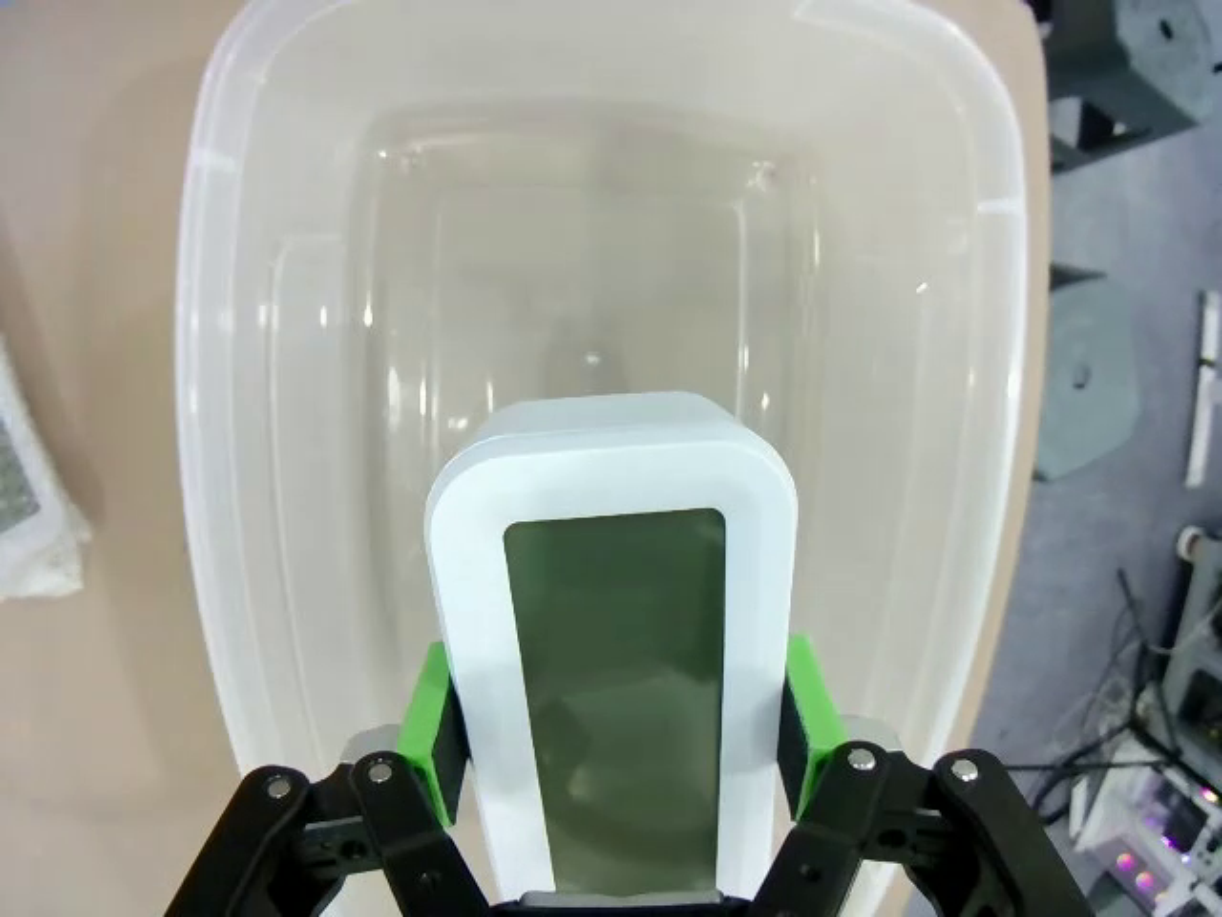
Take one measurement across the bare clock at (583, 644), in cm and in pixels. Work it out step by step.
True size ≈ 6.1 cm
Endpoints: (445, 644), (783, 644)
Apparent size = 783 − 445 = 338 px
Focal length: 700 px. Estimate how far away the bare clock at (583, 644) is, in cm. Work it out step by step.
Distance from the camera = focal length × true size / apparent size = 700 × 6.1 / 338 = 12.6 cm
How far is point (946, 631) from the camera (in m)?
0.191
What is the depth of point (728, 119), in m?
0.234
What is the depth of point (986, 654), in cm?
31.4
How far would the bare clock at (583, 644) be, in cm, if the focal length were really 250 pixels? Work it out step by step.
Distance from the camera = focal length × true size / apparent size = 250 × 6.1 / 338 = 4.5 cm
